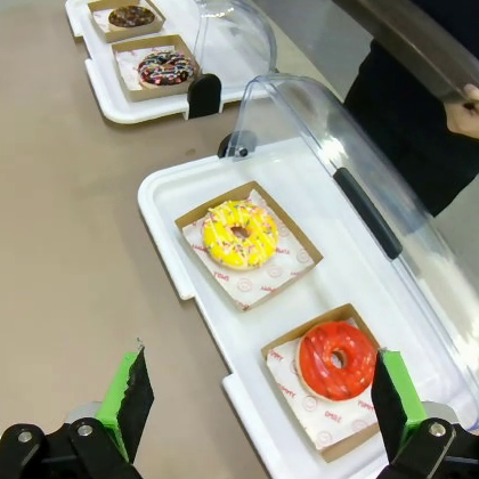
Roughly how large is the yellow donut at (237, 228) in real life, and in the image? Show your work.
Physical size: about 9.5 cm
Opposite edges: (203, 237), (277, 232)
Apparent size = sqrt((277 - 203)^2 + (237 - 232)^2) = 74 px
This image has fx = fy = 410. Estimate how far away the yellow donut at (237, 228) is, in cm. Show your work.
Depth = focal length * physical size / apparent size = 410 * 9.5 / 74 = 52.6 cm
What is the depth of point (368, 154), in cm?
41.6
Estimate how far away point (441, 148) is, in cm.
71.4
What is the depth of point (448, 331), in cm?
31.6
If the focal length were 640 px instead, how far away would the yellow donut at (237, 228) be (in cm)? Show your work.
Depth = focal length * physical size / apparent size = 640 * 9.5 / 74 = 82.2 cm
